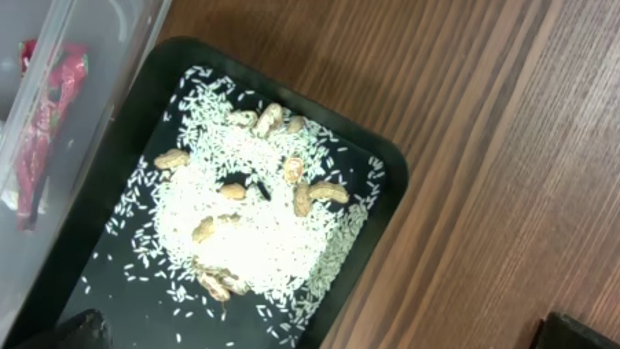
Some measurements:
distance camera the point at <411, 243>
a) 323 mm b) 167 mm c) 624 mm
a)
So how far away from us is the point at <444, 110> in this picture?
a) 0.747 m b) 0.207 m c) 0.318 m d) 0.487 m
c)
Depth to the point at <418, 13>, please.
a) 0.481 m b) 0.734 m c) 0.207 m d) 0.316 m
d)
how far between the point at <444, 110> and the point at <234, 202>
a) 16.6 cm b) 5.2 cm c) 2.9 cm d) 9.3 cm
a)
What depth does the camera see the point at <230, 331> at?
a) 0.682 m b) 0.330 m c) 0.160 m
b)
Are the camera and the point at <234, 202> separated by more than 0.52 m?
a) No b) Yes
a)
